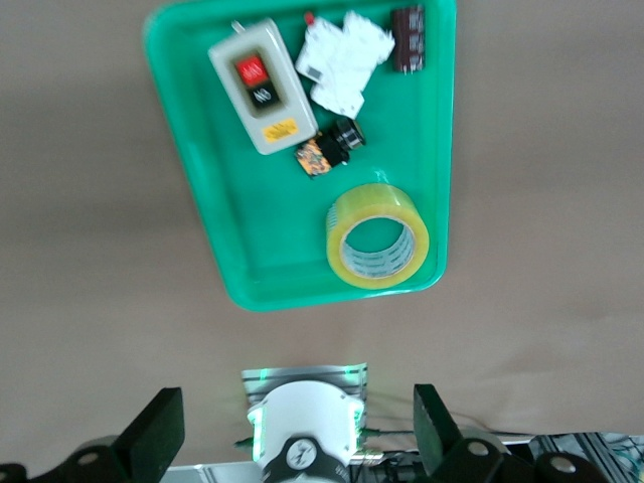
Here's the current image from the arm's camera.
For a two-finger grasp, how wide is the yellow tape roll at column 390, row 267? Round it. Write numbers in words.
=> Four inches
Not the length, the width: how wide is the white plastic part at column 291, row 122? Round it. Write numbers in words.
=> Two inches
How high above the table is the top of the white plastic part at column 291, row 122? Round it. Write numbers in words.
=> Two inches
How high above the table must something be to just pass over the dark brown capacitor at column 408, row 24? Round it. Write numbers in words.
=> One inch
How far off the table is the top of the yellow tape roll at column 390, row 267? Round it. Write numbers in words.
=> Two inches
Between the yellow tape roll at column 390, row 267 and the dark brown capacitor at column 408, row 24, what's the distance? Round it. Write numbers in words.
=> Ten inches
